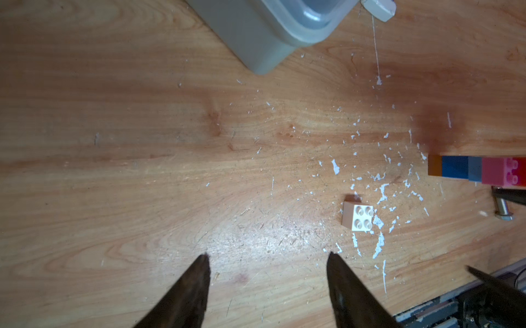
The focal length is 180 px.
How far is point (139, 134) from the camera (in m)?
0.18
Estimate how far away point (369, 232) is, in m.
0.27
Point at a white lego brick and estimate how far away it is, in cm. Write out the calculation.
Location: (359, 213)
Endpoints: (356, 231), (359, 203)
Apparent span = √((359 − 356)² + (231 − 203)²) = 28 px
Real span ≈ 3.6 cm
Depth = focal length × real span ÷ apparent span = 180 × 3.6 ÷ 28 = 23.1 cm
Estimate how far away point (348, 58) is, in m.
0.25
